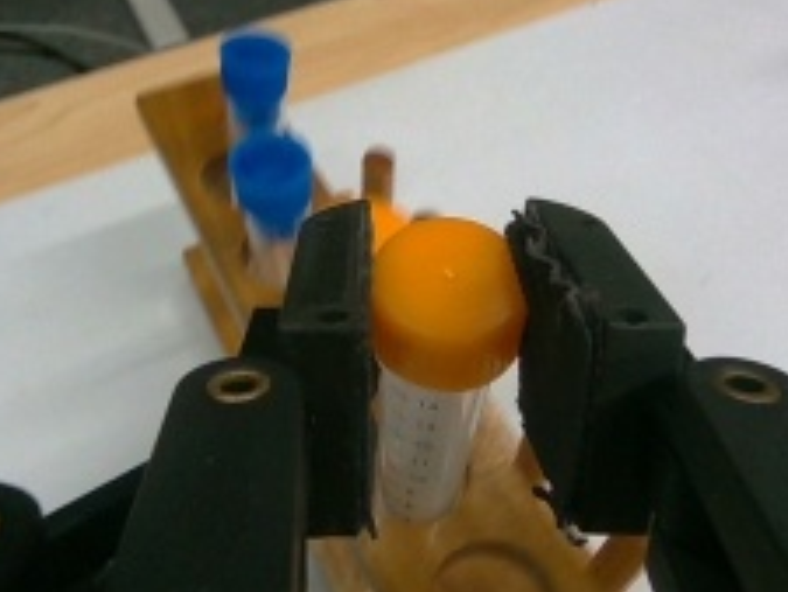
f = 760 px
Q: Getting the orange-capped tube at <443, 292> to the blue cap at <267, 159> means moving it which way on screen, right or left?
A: Left.
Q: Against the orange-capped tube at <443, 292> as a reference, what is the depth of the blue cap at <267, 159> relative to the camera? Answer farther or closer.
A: Farther.
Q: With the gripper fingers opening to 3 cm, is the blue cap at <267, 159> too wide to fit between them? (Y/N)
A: N.
